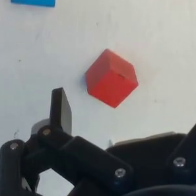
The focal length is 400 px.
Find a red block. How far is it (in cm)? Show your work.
Position in the image: (112, 87)
Edge pixels: (91, 65), (130, 93)
Size in pixels = √((130 − 91)² + (93 − 65)²) = 48 px
Actual size ≈ 6.8 cm
Distance from the camera = focal length × actual size / size in pixels = 400 × 6.8 / 48 = 56.7 cm
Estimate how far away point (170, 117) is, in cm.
64.3
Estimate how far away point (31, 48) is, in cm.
54.4
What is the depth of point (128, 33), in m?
0.536
